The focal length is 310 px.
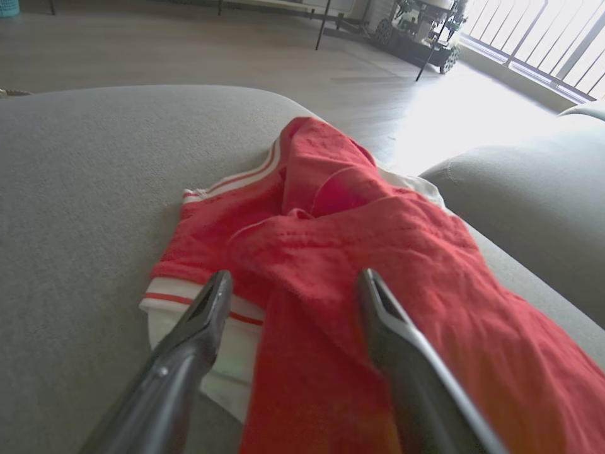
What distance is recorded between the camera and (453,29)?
2.22 meters

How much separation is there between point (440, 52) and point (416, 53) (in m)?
0.16

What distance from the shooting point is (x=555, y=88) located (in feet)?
8.56

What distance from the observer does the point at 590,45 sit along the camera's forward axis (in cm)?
240.8

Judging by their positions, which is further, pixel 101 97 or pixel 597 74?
pixel 597 74

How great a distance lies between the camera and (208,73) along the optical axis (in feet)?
4.33

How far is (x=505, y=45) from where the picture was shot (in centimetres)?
279.0

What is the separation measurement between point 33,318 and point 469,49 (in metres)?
3.58

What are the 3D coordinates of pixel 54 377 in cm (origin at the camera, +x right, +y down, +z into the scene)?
(-10.7, 6.5, 12.7)

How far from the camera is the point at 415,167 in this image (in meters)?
1.22

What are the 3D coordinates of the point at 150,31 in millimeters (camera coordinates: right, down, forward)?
(-763, -985, 1503)

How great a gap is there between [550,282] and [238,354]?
43.6cm

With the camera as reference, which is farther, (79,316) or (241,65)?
(241,65)

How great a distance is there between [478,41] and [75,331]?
12.201ft

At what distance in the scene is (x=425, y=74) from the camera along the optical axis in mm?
2196

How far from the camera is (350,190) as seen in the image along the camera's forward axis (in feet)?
0.53

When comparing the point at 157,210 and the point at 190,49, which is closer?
the point at 157,210

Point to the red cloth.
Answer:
(293, 277)
